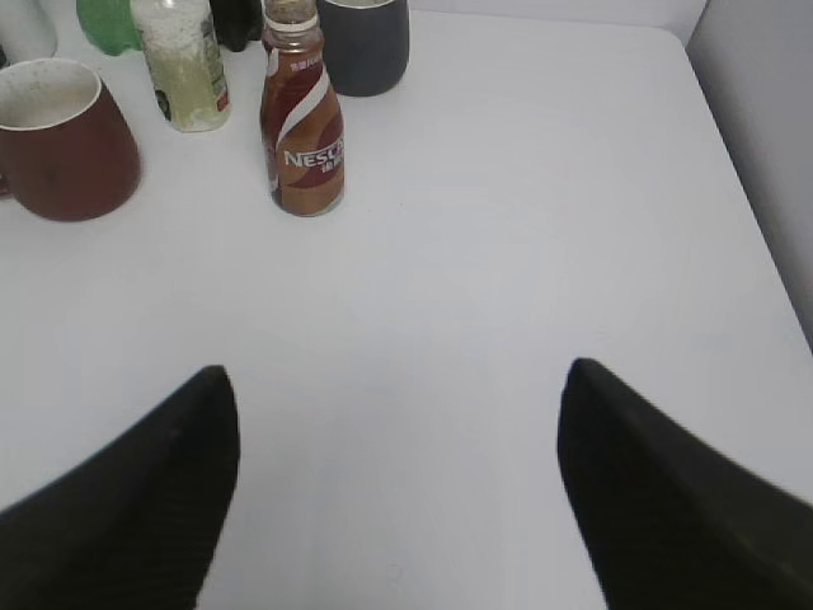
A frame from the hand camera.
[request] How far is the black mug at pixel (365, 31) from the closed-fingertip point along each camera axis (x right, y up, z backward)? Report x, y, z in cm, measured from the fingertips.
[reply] (-3.4, 22.5, -37.7)
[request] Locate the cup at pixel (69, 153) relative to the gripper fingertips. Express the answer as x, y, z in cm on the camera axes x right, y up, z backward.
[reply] (-21.4, 10.7, -27.6)
